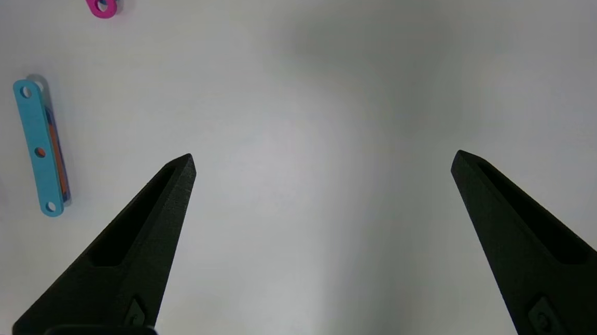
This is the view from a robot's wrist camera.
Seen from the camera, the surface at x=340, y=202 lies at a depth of 29.5 centimeters.
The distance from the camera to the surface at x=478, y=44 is 25.6 centimeters.
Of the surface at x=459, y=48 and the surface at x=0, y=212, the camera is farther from the surface at x=0, y=212.
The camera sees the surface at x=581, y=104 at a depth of 26.4 centimeters.
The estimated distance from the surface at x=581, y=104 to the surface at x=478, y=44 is 9.7 centimeters.
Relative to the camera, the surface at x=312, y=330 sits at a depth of 33.6 centimeters.
